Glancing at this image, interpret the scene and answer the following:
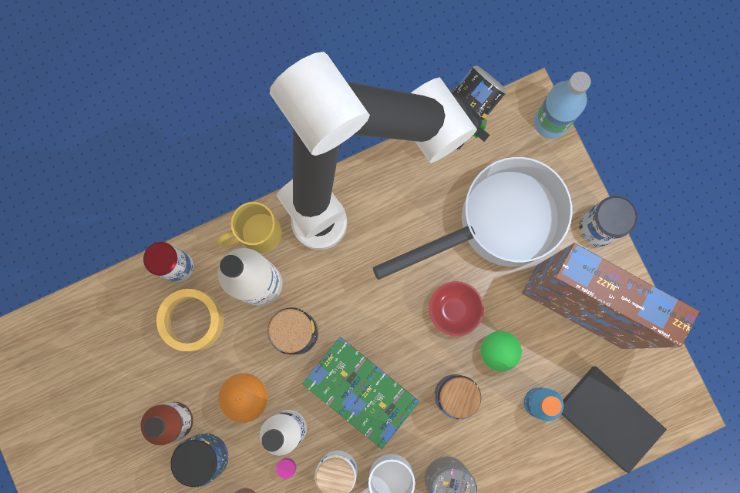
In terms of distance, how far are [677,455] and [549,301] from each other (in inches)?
35.06

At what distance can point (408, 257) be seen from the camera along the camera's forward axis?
1429 mm

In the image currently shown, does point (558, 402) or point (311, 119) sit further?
point (558, 402)

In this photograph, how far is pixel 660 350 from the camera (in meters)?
1.521

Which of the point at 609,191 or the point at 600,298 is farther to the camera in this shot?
the point at 609,191

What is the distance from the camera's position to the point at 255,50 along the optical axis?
2255 millimetres

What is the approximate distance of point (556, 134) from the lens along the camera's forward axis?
5.040 ft

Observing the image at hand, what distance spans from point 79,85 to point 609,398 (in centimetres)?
148.7

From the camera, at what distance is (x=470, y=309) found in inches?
60.17

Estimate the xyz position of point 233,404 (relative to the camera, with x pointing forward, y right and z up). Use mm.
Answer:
(1448, -215, -249)

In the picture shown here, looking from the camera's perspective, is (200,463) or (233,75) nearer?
(200,463)

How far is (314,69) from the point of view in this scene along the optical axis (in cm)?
89.9

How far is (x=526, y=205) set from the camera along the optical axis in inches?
61.00

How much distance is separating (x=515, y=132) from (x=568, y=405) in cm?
46.7

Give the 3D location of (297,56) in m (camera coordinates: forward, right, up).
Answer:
(2.252, -0.179, 0.467)

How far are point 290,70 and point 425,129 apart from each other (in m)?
0.220

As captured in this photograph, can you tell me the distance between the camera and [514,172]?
1557 mm
